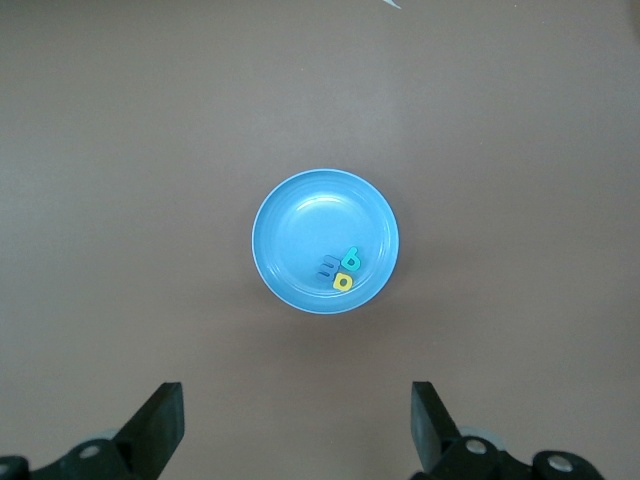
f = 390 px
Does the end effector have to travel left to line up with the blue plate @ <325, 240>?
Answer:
Nope.
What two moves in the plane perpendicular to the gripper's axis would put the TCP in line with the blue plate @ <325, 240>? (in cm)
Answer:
1.3 centimetres right; 3.4 centimetres up.
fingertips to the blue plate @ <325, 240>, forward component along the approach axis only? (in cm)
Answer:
38.0 centimetres.
